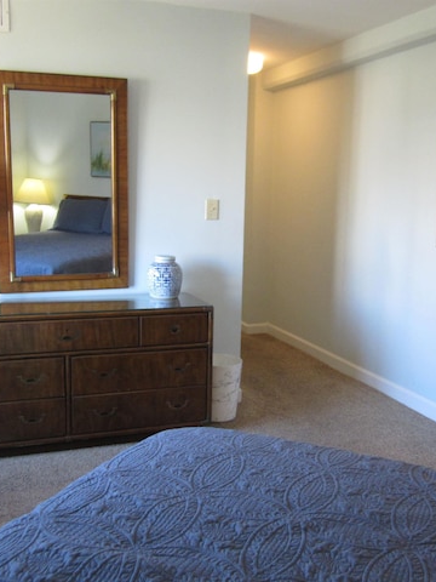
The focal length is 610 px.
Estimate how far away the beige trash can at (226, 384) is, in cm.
350.6
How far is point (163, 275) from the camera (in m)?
3.352
